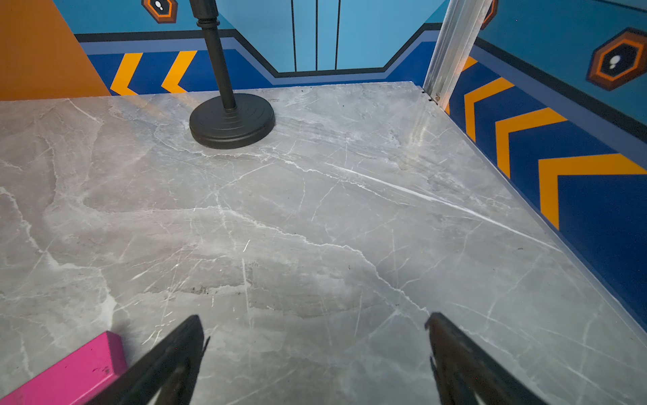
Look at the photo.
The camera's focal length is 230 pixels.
[request] Q: distance between the pink block at (77, 372) and the round stand at (232, 120)? In mm, please.
[reply] approximately 256 mm
[request] Q: distance between the spot at (502, 249) and the spot at (488, 284)? In mm, please.
[reply] approximately 41 mm
[request] Q: distance between the spot at (425, 266) and the spot at (184, 96)? In mm, please.
[reply] approximately 420 mm
[request] Q: distance between the spot at (134, 147) and the spot at (356, 166)? In mm, please.
[reply] approximately 281 mm
[request] What's the distance to the round stand at (232, 120) from the camera position? In mm, please.
[reply] approximately 301 mm
[request] Tell me how far into the scene the pink block at (77, 372) sits, measured from the camera. In mm, please.
[reply] approximately 136 mm
[request] What's the camera's distance to the spot at (356, 166)? In mm, please.
[reply] approximately 270 mm
[request] Is distance camera to the spot at (184, 96) smaller than 700 mm?
[reply] yes
